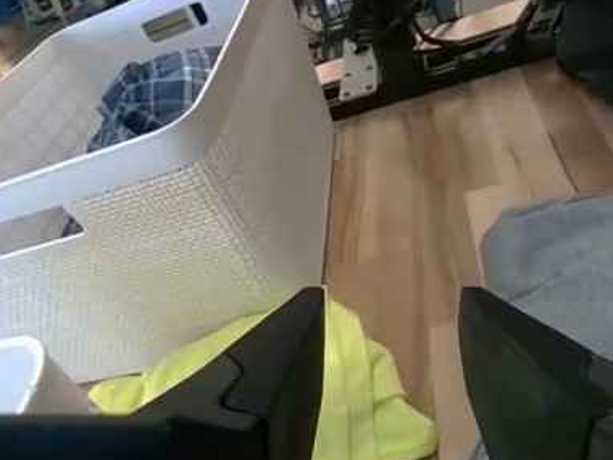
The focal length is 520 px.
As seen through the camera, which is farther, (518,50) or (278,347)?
(518,50)

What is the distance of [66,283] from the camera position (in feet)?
1.24

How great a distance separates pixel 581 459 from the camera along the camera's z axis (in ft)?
0.20

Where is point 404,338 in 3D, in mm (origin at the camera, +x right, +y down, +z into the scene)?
(74, 82, 392)

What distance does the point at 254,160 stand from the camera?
35.6 centimetres

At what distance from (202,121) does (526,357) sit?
0.834ft

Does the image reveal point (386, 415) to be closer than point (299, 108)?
Yes

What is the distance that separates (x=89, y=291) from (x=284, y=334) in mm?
335

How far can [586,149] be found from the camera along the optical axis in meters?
0.46

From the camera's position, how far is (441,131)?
1.868 ft

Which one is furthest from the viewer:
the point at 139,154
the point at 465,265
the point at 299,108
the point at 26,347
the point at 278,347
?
the point at 299,108

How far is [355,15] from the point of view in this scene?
1.921 ft

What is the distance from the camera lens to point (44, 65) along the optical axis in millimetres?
600

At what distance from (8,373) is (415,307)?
290 mm

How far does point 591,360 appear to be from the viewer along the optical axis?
0.232 ft

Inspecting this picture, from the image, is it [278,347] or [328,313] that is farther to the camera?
[328,313]

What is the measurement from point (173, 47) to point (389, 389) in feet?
1.55

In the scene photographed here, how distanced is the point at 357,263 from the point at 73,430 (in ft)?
1.45

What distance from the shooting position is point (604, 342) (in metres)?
0.27

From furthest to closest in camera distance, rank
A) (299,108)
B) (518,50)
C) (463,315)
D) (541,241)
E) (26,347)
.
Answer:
(518,50) > (299,108) > (541,241) > (26,347) > (463,315)

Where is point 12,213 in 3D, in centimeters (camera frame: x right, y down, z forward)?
(-17.7, -1.0, 32.9)

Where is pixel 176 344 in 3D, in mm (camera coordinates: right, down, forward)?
(-99, 88, 413)

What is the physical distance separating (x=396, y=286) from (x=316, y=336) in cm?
35.1
